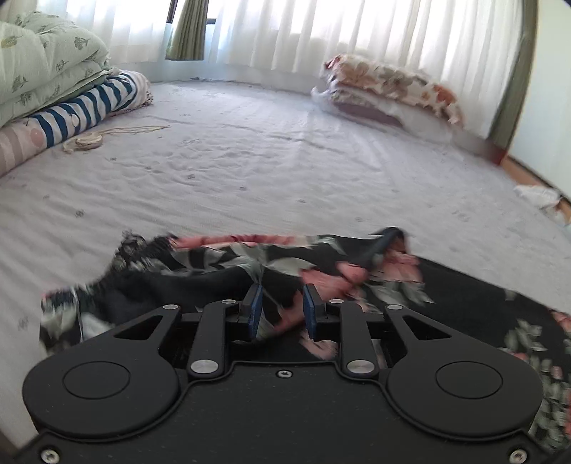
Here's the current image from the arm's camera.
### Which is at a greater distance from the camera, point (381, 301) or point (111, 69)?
When point (381, 301) and point (111, 69) are compared by camera distance, the farther is point (111, 69).

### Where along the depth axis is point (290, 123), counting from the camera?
Seen from the camera, point (290, 123) lies at a depth of 32.1 inches.

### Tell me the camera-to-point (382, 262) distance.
Along the camera's viewing axis, point (382, 262) is 10.0 inches out.

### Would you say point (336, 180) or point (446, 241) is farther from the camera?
Looking at point (336, 180) and point (446, 241), the one further back is point (336, 180).

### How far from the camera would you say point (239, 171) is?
Measured from the camera, point (239, 171) is 17.3 inches away.

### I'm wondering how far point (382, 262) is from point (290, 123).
Point (290, 123) and point (382, 262) are 26.5 inches apart.

